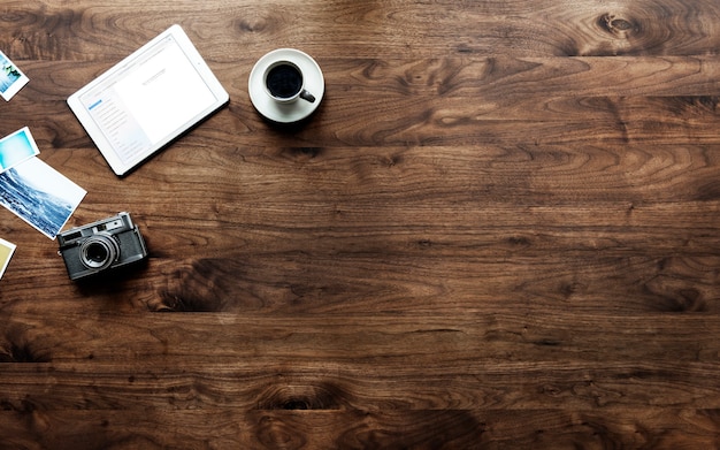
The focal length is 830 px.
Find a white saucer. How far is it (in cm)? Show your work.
Pixel: (296, 106)
Opposite edges: (253, 104), (321, 70)
Apparent span = sqrt((321 - 253)^2 + (104 - 70)^2) = 76 px
True span: about 11.6 cm
Distance from the camera = focal length * true span / apparent span = 830 * 11.6 / 76 = 126.7 cm
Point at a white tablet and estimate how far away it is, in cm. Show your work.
Pixel: (147, 100)
Opposite edges: (92, 139), (204, 61)
Apparent span = sqrt((204 - 92)^2 + (139 - 61)^2) = 136 px
True span: about 21.1 cm
Distance from the camera = focal length * true span / apparent span = 830 * 21.1 / 136 = 128.8 cm
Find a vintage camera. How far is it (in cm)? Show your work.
Pixel: (101, 246)
Opposite edges: (60, 254), (142, 236)
Apparent span = sqrt((142 - 60)^2 + (254 - 236)^2) = 84 px
True span: about 12.5 cm
Distance from the camera = focal length * true span / apparent span = 830 * 12.5 / 84 = 123.5 cm
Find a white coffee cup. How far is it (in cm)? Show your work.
Pixel: (285, 83)
Opposite edges: (267, 68), (312, 103)
Apparent span = sqrt((312 - 267)^2 + (103 - 68)^2) = 57 px
True span: about 8.5 cm
Distance from the camera = focal length * true span / apparent span = 830 * 8.5 / 57 = 123.8 cm
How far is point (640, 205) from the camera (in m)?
1.275
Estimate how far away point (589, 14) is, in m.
1.299
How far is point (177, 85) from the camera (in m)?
1.282
